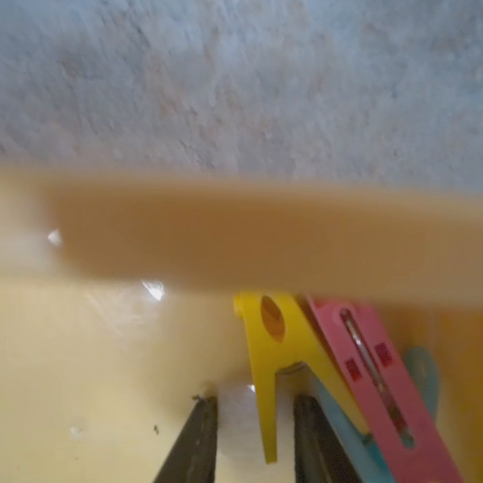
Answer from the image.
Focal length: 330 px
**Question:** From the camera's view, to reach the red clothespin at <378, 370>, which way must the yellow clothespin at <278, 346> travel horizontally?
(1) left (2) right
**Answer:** 2

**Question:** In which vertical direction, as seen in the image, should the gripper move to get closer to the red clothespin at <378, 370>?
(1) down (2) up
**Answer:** 2

